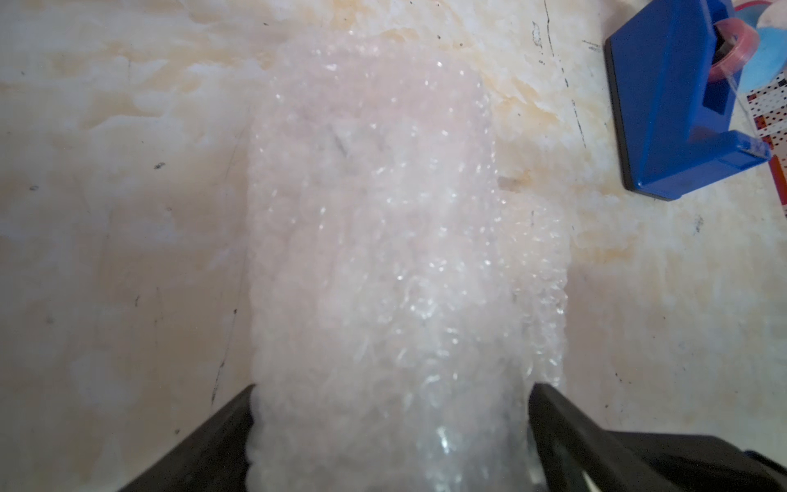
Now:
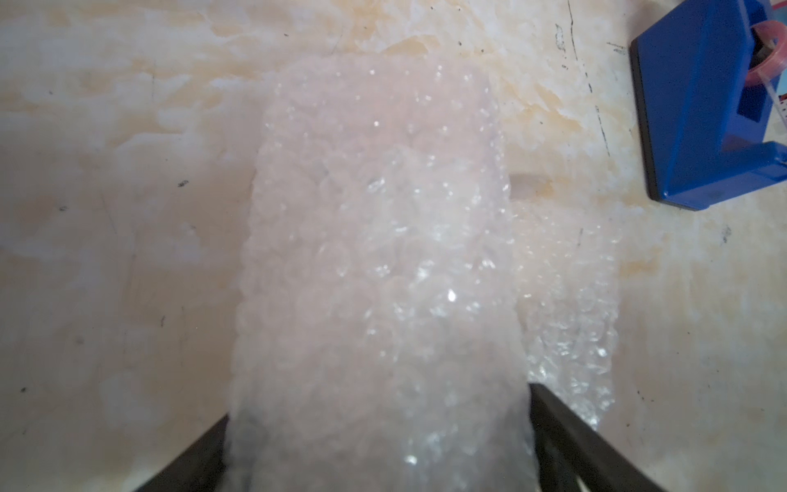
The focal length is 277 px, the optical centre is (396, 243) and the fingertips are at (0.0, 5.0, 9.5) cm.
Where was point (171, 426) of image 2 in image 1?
[146, 406]
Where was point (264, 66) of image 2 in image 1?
[244, 53]
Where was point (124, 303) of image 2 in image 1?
[97, 282]
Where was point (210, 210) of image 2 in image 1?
[186, 192]
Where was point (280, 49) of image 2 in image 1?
[260, 37]
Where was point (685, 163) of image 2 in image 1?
[657, 153]
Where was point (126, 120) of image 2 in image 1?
[100, 102]
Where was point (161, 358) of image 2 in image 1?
[135, 338]
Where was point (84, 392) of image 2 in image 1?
[55, 372]
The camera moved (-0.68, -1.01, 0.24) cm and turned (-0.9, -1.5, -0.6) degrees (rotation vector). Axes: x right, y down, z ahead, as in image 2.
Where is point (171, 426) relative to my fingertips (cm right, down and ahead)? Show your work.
Match in image 1: (146, 406)
Lens distortion: small
With the camera's turn undone = (146, 406) rotated by (0.9, 1.5, 0.6) degrees = (159, 394)
Shift in y = 394 - 426 = -32 px
Pixels from centre = 394 - 243 = 151 px
Depth = (focal length * move down - pixels from centre * move ahead) / shift = (277 * (-1.01) - 151 * 0.24) / (-32) = (-279.77 - 36.24) / (-32) = -316.01 / (-32) = 9.9 cm
Right of the camera ~ -8.1 cm
Down from the camera ~ 6.2 cm
From the fingertips = (right, down, depth) - fingertips = (-8.1, 6.2, 9.9) - (0.0, 5.0, 9.5) = (-8.1, 1.2, 0.4) cm
Would the fingertips close on that exact spot? no
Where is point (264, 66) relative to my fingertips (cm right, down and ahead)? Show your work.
Match in image 1: (244, 53)
Lens distortion: small
With the camera's turn undone = (244, 53) rotated by (0.9, 1.5, 0.6) degrees = (254, 48)
Shift in y = 48 - 66 = -18 px
Pixels from centre = 48 - 243 = -195 px
Depth = (focal length * move down - pixels from centre * move ahead) / shift = (277 * (-1.01) - (-195) * 0.24) / (-18) = (-279.77 - (-46.8)) / (-18) = -232.97 / (-18) = 12.9 cm
Right of the camera ~ -6.2 cm
Down from the camera ~ -7.7 cm
From the fingertips = (right, down, depth) - fingertips = (-6.2, -7.7, 12.9) - (0.0, 5.0, 9.5) = (-6.2, -12.7, 3.4) cm
Would the fingertips close on that exact spot? no
